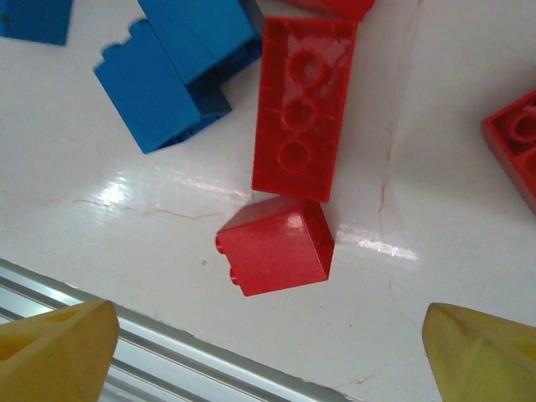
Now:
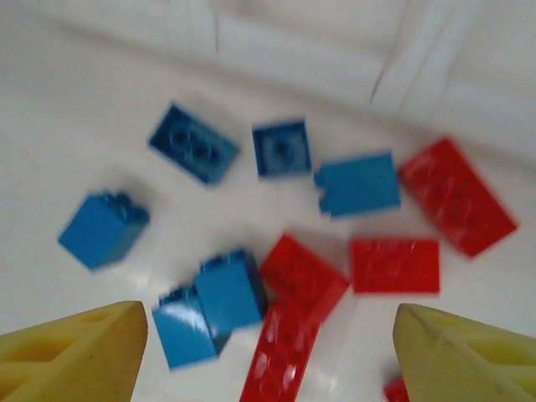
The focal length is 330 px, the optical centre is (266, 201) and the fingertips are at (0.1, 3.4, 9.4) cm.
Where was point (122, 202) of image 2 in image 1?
out of view
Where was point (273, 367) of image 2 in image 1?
[292, 118]
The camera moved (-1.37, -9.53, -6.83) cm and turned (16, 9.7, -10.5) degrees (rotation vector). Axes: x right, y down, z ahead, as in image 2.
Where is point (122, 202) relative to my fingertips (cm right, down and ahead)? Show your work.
In image 1: out of view, so can't triangulate
Depth by eye ≈ 21.3 cm
Right of the camera = (x - centre x) · depth / focal length = (122 - 266) · 21.3 / 330 = -9.3 cm
Down from the camera = (y - centre y) · depth / focal length = (202 - 201) · 21.3 / 330 = 0.1 cm
Offset = (right, down, depth) - fingertips = (-9.3, 0.1, 21.3) - (0.1, 3.4, 9.4) = (-9.4, -3.3, 11.9) cm
Between the fingers? no
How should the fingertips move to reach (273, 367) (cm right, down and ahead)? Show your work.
In image 1: (292, 118)
Lens distortion: small
Corrected for the turn = (292, 118) rotated by (-16, -9.7, 10.5) degrees = (242, 212)
Disparity in y = 212 - 367 = -155 px
Pixels from centre = 212 - 201 = 11 px
Depth = (focal length · move down - pixels from centre · move ahead) / disparity = (330 · (-9.53) - 11 · (-6.83)) / (-155) = (-3144.9 - (-75.13)) / (-155) = -3069.77 / (-155) = 19.8 cm
Right of the camera = (x - centre x) · depth / focal length = (273 - 266) · 19.8 / 330 = 0.4 cm
Down from the camera = (y - centre y) · depth / focal length = (367 - 201) · 19.8 / 330 = 10.0 cm
Offset = (right, down, depth) - fingertips = (0.4, 10.0, 19.8) - (0.1, 3.4, 9.4) = (0.3, 6.6, 10.4) cm
Between the fingers? no
